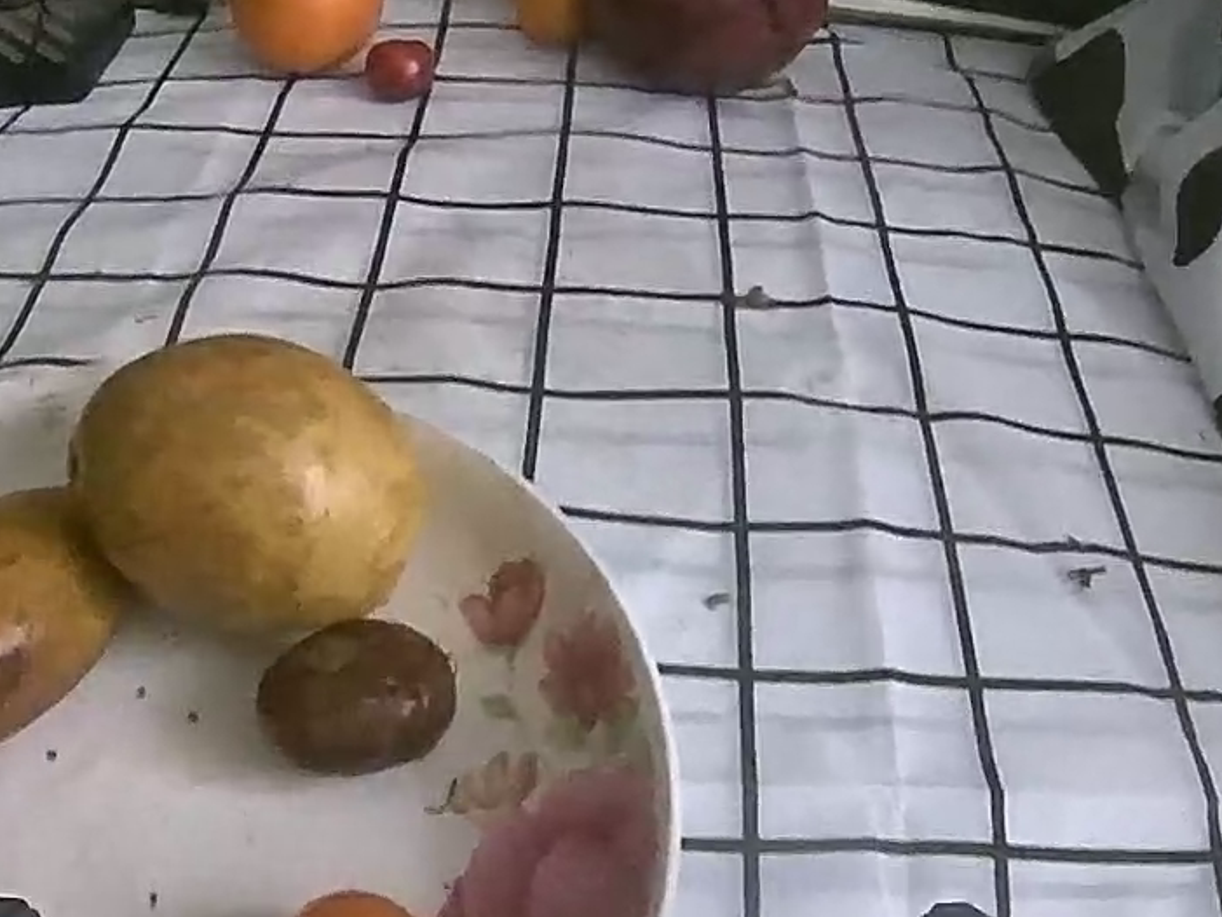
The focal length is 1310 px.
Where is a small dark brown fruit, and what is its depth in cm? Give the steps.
Location: (356, 692)
Opposite edges: (257, 697), (455, 697)
Span in pixels = 455 - 257 = 198 px
Real span: about 3.5 cm
Distance = focal length * real span / span in pixels = 1310 * 3.5 / 198 = 23.2 cm
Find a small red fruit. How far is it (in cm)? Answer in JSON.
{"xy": [400, 65], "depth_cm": 39.5}
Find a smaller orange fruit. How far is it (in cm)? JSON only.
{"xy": [553, 4], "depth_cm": 41.7}
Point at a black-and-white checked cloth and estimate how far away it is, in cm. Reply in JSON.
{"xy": [849, 361], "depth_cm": 31.4}
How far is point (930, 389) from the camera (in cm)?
30.7
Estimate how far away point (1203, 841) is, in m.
0.223
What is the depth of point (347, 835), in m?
0.225
